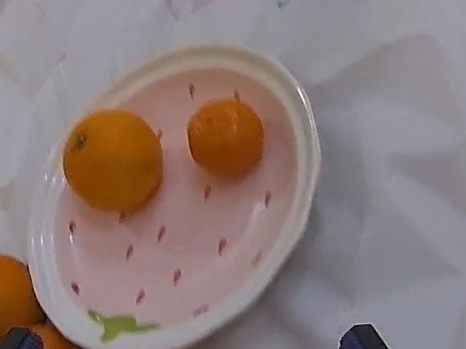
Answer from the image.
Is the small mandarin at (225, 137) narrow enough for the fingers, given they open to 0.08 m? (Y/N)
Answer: Y.
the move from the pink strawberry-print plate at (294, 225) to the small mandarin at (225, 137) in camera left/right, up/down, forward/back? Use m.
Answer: Left: 0.029 m, up: 0.045 m and forward: 0.039 m.
